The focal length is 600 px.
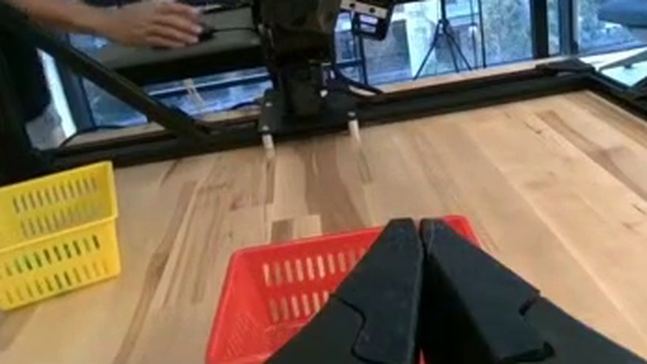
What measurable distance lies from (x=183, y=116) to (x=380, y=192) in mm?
309

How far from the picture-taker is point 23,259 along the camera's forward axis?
47.1 cm

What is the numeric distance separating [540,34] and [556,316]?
9.306ft

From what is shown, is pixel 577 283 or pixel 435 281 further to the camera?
pixel 577 283

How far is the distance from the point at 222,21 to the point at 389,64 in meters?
2.35

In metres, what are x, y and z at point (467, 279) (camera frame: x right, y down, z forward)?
(0.019, 0.013, 0.078)

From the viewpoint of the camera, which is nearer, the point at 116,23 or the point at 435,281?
the point at 435,281

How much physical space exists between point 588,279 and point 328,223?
0.734ft

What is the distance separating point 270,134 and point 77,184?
0.23 m

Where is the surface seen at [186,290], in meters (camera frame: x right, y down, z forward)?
(-0.103, 0.082, 0.471)

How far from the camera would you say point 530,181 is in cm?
54.2

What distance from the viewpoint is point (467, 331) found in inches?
2.73

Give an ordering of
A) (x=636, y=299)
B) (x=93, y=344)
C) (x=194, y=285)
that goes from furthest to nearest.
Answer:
(x=194, y=285) → (x=93, y=344) → (x=636, y=299)

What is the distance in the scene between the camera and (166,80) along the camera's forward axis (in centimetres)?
116.0

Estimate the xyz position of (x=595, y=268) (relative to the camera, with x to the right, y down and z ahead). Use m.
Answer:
(0.187, 0.059, 0.405)

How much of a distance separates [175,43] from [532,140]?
0.71 meters

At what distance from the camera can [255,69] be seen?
1.16 meters

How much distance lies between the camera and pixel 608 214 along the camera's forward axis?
1.534 feet

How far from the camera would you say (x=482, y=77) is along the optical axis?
32.27 inches

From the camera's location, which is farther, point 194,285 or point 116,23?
point 116,23

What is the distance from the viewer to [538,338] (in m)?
0.06

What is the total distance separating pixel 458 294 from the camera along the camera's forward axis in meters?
0.07

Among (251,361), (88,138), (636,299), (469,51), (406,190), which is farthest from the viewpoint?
(469,51)
